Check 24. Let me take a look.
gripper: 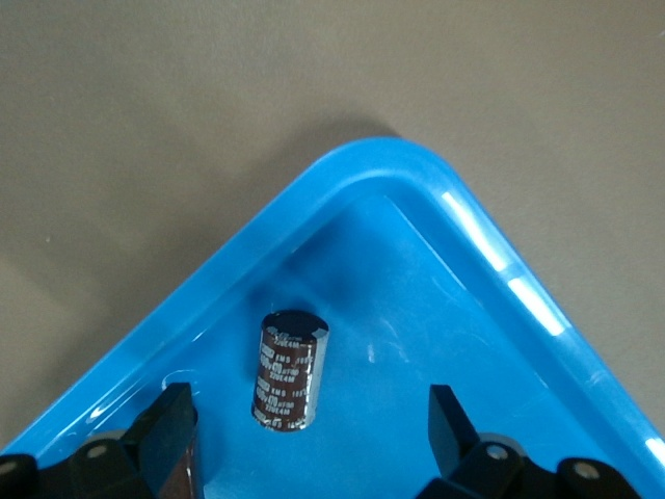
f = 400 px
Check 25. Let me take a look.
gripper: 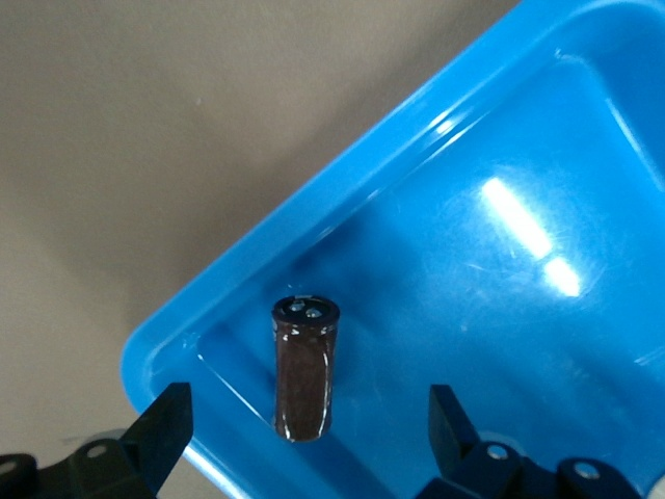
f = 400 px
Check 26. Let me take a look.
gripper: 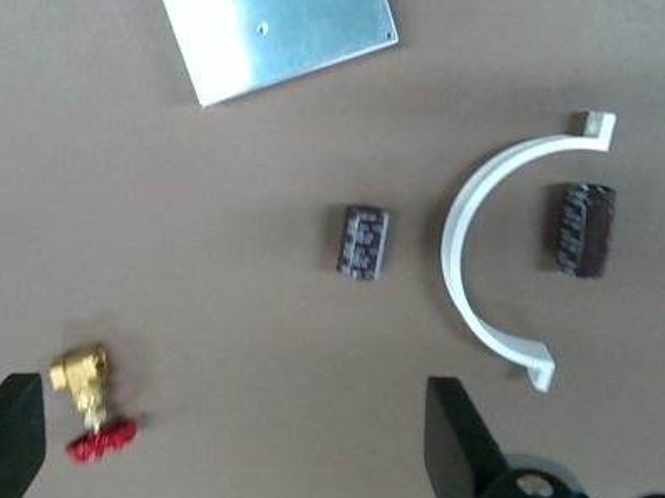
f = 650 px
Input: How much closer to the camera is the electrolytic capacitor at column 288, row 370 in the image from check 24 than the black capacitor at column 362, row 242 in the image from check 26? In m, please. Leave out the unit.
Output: 0.272
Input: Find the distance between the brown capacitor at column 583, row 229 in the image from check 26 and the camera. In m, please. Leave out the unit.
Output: 0.435
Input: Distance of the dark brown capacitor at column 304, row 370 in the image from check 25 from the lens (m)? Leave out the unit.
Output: 0.169
